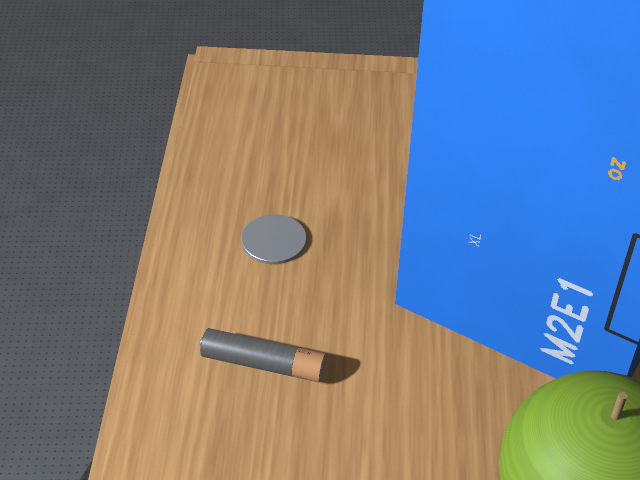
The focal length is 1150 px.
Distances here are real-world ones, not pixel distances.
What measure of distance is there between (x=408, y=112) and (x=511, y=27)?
187 mm

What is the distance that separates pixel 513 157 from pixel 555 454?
90mm

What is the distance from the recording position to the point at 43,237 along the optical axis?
84.00 inches

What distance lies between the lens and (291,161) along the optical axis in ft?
1.592

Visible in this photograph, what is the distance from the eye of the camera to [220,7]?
2644 mm

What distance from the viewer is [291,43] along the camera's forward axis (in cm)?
255.4

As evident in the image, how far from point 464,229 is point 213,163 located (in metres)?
0.139

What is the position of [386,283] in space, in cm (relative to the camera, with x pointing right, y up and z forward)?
(2.5, -1.7, 43.9)

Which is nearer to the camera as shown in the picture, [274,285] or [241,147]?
[274,285]

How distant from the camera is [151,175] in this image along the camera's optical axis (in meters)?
2.253

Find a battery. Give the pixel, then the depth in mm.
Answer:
(263,355), 402 mm

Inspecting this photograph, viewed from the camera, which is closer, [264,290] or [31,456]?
[264,290]

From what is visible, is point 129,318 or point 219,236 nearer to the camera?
point 129,318

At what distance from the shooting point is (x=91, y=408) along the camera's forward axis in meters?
1.871

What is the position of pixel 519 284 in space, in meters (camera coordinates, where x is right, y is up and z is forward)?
(0.067, -0.015, 0.387)

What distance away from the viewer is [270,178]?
1.567ft

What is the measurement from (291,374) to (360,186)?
0.104 m

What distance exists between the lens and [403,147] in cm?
49.2
